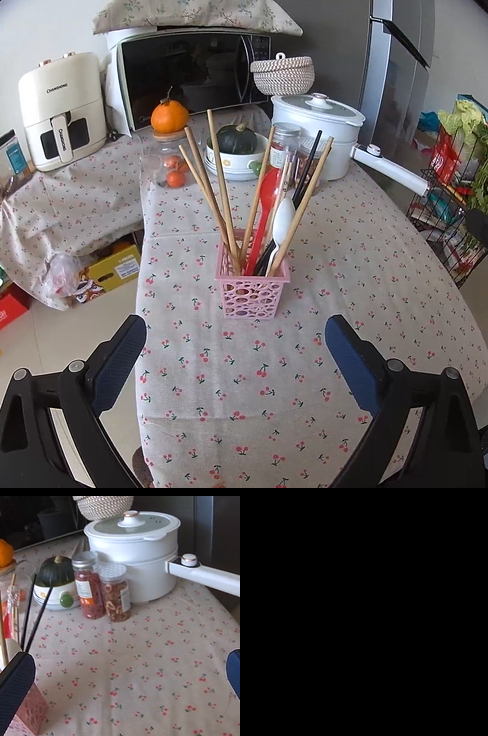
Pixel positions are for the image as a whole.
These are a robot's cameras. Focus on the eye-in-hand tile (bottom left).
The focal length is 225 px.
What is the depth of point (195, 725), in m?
0.275
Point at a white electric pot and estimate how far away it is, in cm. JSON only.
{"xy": [134, 561], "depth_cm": 48.9}
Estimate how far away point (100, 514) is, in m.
0.587
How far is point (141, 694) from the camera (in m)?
0.337
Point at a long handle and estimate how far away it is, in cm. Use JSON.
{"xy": [214, 577], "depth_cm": 45.1}
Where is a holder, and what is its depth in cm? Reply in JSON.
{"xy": [31, 709], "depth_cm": 26.8}
